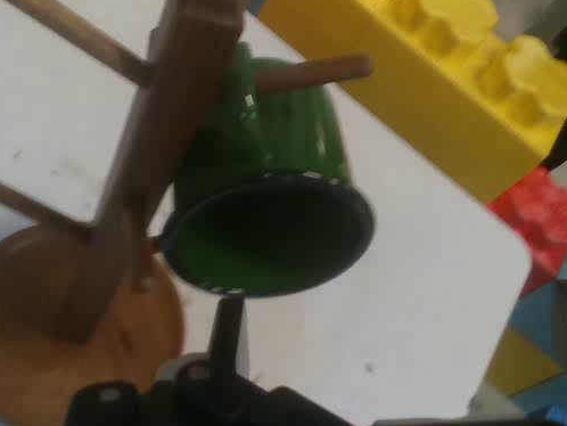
From the camera's point of view, which is nearer: the green mug at [270, 228] or the spot at [377, 82]? Use a full sentence. Answer: Between the green mug at [270, 228] and the spot at [377, 82], the lens is nearest to the green mug at [270, 228].
If I'm looking through this camera, how far away is the spot at [156, 360]? (in inches) Tell me briefly. Answer: The spot at [156, 360] is at a depth of 18.8 inches.
Determine whether the spot at [527, 57] is positioned farther from the camera than the spot at [512, 280]. (yes/no) Answer: yes
Say the depth of the spot at [229, 93]. (in inches) Tell me briefly. Answer: The spot at [229, 93] is at a depth of 10.0 inches.
Estimate how far from the lens the spot at [179, 338] is. (in inches) Use a full sentence. Answer: The picture puts the spot at [179, 338] at a depth of 19.1 inches.
So how far is the green mug at [270, 228] from the spot at [229, 93]? (in inches) Reply in plain English. Answer: Straight-line distance, the green mug at [270, 228] to the spot at [229, 93]: 3.2 inches.
Depth reading at the spot at [396, 286]? (in inches) Use a full sentence. Answer: In camera coordinates, the spot at [396, 286] has a depth of 23.6 inches.
